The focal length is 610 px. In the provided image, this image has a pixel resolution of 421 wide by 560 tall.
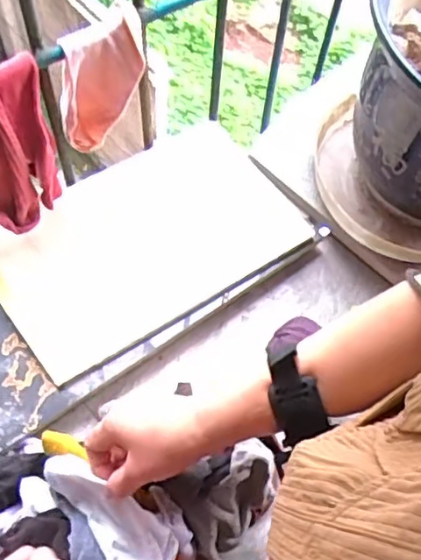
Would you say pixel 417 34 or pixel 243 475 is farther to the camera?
pixel 417 34

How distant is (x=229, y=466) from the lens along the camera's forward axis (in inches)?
19.88

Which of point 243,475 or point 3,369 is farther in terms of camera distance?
point 3,369

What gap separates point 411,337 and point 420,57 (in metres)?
0.387

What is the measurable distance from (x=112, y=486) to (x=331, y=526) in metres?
0.254

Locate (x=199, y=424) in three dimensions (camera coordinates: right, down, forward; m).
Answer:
(-0.008, 0.106, 0.433)

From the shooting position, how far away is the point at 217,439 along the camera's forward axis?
434mm

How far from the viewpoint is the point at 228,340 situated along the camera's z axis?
26.87 inches

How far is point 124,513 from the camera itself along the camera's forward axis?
0.493 meters

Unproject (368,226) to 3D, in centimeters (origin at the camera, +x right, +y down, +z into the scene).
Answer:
(19.3, -6.3, 73.3)

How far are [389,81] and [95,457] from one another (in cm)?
44.7

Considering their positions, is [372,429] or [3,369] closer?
[372,429]

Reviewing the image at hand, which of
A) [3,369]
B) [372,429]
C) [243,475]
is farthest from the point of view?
[3,369]

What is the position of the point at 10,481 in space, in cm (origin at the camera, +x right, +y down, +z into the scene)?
(-17.7, 18.1, 54.2)

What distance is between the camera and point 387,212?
2.450 feet

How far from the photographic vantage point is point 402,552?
8.40 inches

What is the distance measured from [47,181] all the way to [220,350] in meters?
0.250

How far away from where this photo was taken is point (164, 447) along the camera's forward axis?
0.441 metres

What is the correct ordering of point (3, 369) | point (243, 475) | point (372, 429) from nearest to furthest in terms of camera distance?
point (372, 429) → point (243, 475) → point (3, 369)

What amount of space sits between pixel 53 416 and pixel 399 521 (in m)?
0.436

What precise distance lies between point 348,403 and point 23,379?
342mm

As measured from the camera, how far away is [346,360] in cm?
40.5

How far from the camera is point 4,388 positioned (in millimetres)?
607
